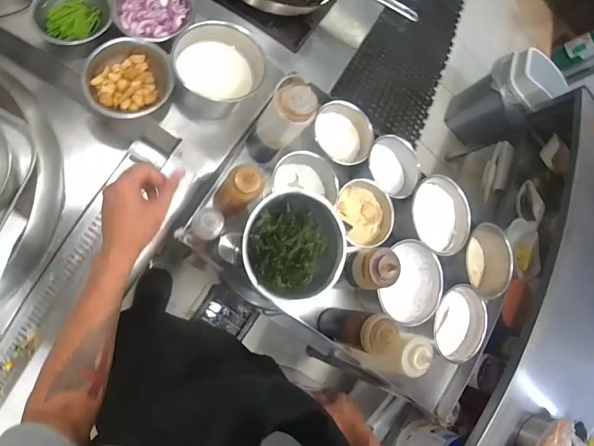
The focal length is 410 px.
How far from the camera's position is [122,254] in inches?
17.29

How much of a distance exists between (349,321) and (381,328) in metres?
0.090

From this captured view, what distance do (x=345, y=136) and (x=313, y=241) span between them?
24.2 cm

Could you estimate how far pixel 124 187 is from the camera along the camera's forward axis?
1.473 ft

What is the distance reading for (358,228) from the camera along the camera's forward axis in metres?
0.791

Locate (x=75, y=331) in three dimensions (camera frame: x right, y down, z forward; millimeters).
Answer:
(-246, 122, 401)

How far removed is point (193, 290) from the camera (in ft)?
4.532

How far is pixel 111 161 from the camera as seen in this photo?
0.694 metres

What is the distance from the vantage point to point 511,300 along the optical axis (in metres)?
1.099

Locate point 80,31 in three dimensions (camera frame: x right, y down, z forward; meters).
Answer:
(-0.369, -0.366, 0.618)

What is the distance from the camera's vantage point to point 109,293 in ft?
1.395

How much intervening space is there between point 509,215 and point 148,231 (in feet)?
4.140

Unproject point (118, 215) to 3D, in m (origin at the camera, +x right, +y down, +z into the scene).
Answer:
(-0.204, -0.010, 0.441)

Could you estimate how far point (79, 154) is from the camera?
0.668 m

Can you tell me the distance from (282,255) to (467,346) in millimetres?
484

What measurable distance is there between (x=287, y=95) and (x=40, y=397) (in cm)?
51.2

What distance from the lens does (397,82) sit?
6.014 feet
